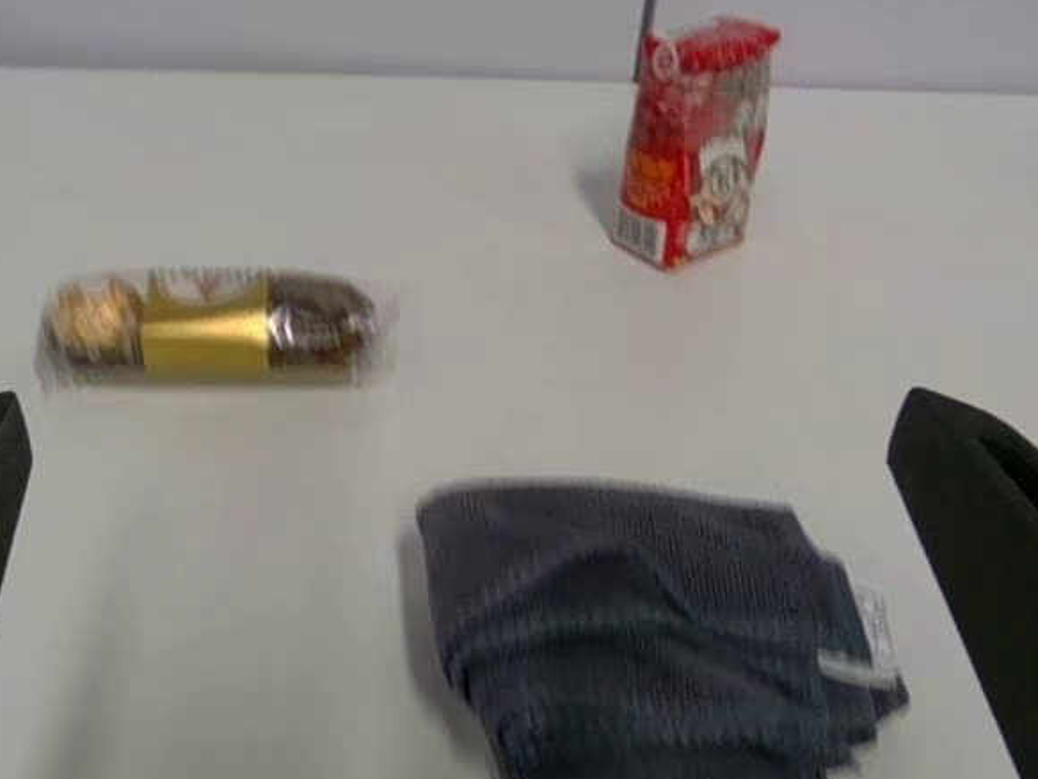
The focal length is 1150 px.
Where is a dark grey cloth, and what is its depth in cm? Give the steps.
Position in the image: (644, 609)
Edge pixels: (445, 670), (860, 619)
Size in the image = √((860 - 445)² + (670 - 619)²) = 418 px
True size ≈ 10.1 cm
Distance = focal length × true size / size in the image = 1150 × 10.1 / 418 = 27.8 cm
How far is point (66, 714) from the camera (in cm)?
29.8
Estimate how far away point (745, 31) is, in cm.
44.1
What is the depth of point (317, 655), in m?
0.313
